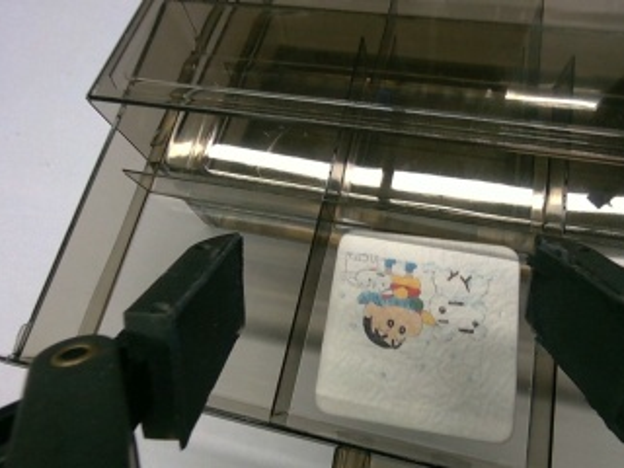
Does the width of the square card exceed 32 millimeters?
yep
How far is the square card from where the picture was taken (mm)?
124 millimeters.
